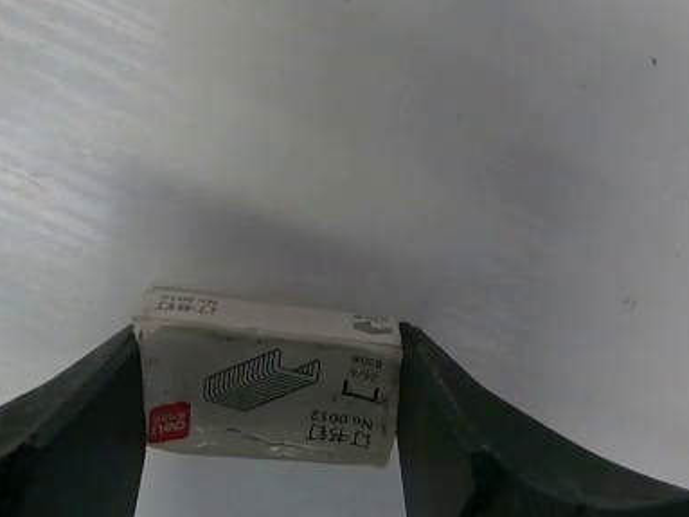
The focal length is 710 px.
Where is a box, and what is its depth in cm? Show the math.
Position in the image: (245, 379)
Endpoints: (258, 456), (269, 305)
Size in the image = sqrt((269 - 258)**2 + (456 - 305)**2) = 151 px
True size ~ 3.1 cm
Depth = focal length * true size / size in the image = 710 * 3.1 / 151 = 14.6 cm
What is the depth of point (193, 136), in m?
0.135
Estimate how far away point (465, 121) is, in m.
0.136
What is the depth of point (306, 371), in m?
0.138
